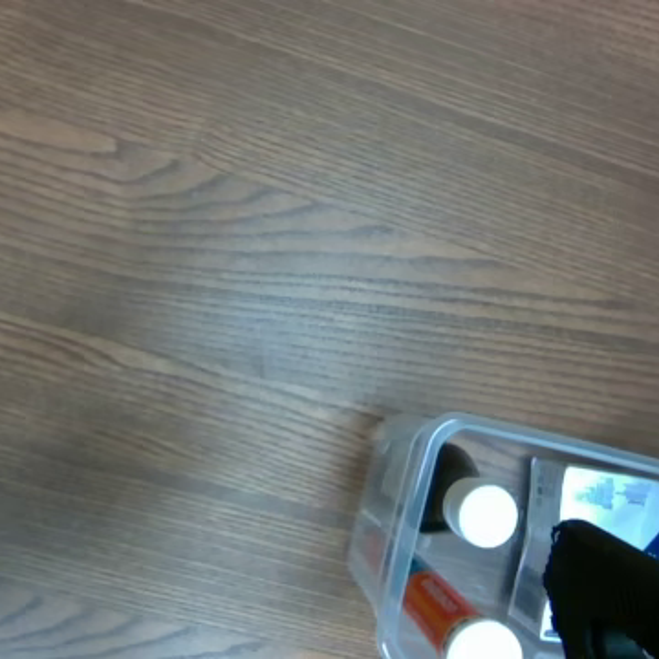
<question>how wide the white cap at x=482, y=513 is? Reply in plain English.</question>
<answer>The width across the white cap at x=482, y=513 works out to 3.5 centimetres.</answer>
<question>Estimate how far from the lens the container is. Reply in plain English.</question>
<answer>Seen from the camera, the container lies at a depth of 40.4 centimetres.</answer>
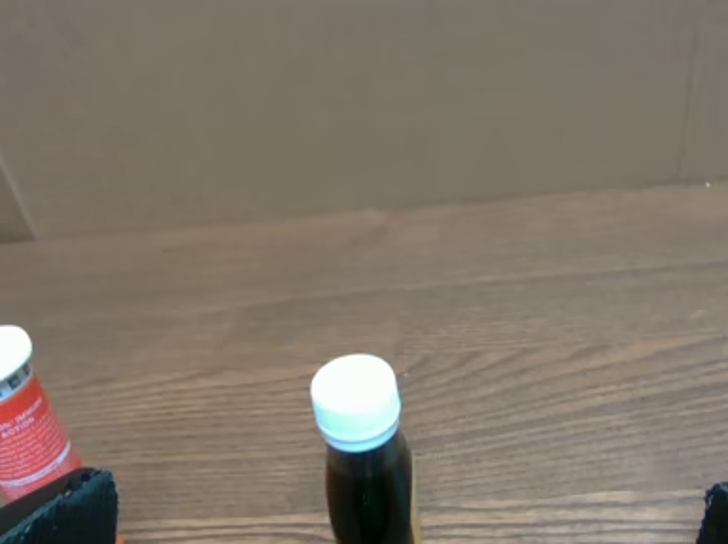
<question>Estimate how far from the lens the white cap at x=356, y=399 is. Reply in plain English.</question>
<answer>Seen from the camera, the white cap at x=356, y=399 lies at a depth of 20.4 centimetres.</answer>
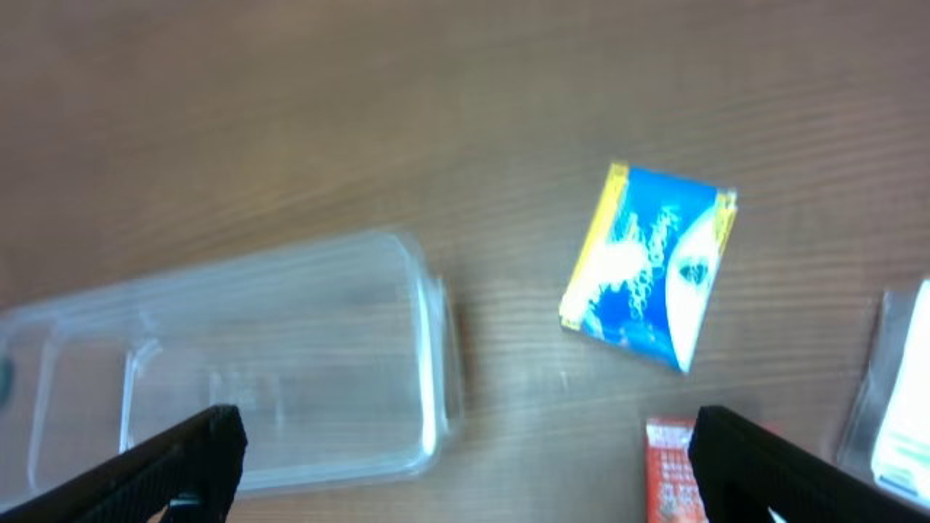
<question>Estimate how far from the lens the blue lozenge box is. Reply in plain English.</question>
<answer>Seen from the camera, the blue lozenge box lies at a depth of 29.7 centimetres.</answer>
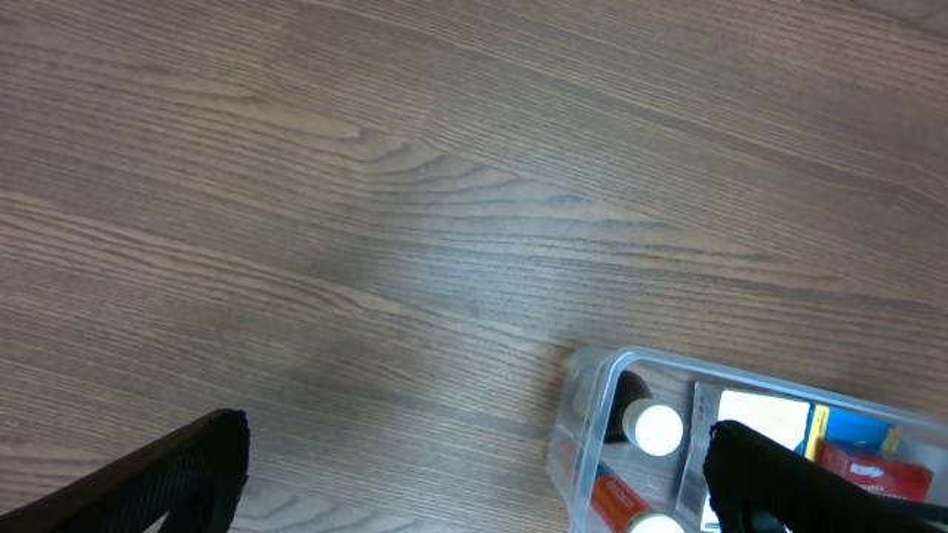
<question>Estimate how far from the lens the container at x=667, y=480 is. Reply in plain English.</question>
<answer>Seen from the camera, the container at x=667, y=480 lies at a depth of 40.5 centimetres.</answer>
